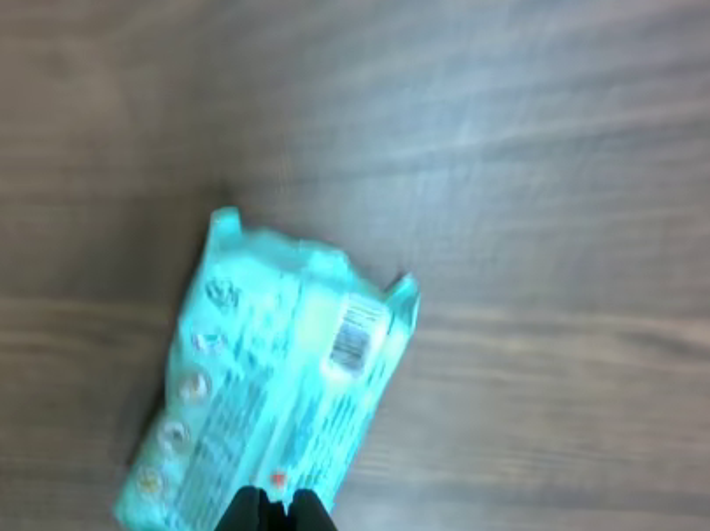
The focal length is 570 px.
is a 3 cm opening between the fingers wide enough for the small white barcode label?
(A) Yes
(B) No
(A)
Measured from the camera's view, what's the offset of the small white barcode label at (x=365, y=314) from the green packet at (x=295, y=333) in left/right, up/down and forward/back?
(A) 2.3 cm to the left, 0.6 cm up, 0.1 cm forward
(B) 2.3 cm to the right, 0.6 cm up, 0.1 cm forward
(B)
